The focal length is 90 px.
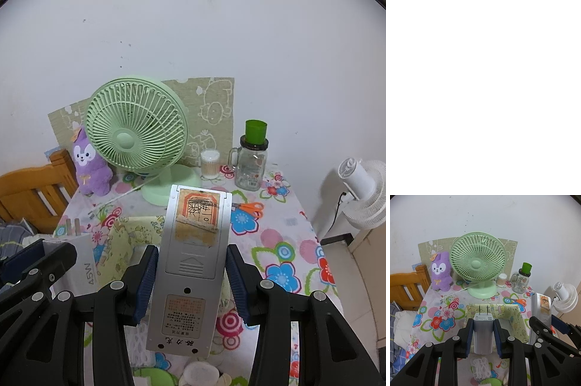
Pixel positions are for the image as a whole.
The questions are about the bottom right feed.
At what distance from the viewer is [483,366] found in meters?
0.216

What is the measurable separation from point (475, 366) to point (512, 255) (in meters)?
0.596

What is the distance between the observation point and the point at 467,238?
259 mm

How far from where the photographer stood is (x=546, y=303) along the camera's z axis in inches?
5.72

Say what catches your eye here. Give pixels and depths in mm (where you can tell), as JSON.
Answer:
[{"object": "white plug-in charger", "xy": [483, 336], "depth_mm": 112}, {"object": "cotton-swab jar", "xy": [502, 280], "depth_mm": 535}, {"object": "green fan", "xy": [478, 264], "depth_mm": 305}, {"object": "yellow fabric box", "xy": [518, 324], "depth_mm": 294}, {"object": "purple plush", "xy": [440, 272], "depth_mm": 439}, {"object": "clear packet", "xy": [480, 368]}]

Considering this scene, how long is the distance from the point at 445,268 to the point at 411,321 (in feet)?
1.209

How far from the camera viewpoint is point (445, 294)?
0.477 meters

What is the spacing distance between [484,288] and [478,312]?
0.642ft

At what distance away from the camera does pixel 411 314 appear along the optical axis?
41.5cm

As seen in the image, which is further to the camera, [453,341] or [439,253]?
[439,253]

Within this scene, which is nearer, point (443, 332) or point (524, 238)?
point (443, 332)

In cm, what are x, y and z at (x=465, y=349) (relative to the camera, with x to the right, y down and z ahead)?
(-1.6, 4.9, 6.2)

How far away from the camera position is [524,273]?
0.450 m

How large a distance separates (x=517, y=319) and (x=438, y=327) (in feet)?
1.063

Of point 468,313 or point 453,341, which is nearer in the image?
point 453,341

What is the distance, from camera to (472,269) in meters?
0.325

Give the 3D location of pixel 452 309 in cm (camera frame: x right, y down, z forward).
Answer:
(-15.7, 9.0, 40.6)

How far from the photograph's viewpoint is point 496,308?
330mm
